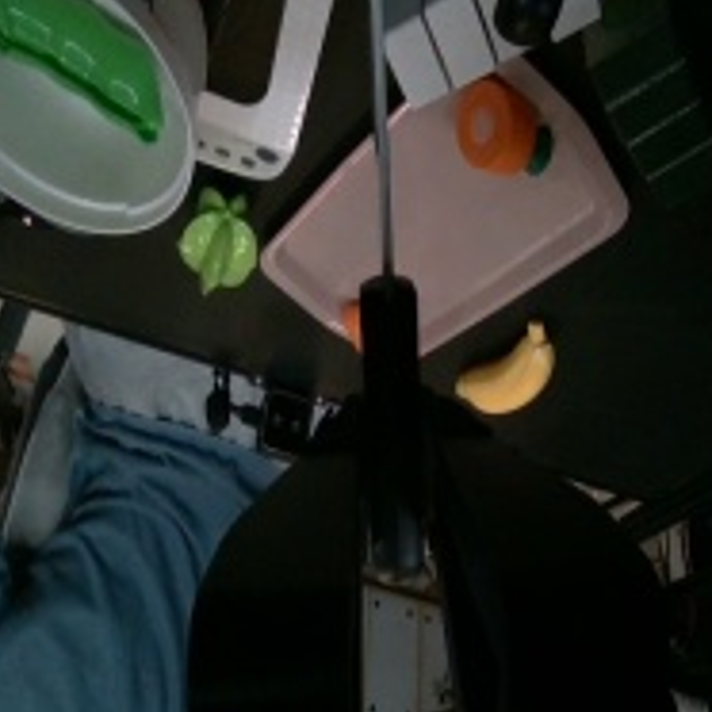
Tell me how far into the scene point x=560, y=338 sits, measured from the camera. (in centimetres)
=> Roughly 48 centimetres
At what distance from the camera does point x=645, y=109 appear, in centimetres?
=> Roughly 29 centimetres
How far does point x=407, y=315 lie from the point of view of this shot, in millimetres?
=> Roughly 122 millimetres
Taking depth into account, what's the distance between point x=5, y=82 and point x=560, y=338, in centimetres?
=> Roughly 39 centimetres
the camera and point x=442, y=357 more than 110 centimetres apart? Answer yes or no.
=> No
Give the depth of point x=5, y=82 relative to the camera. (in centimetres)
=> Roughly 28 centimetres
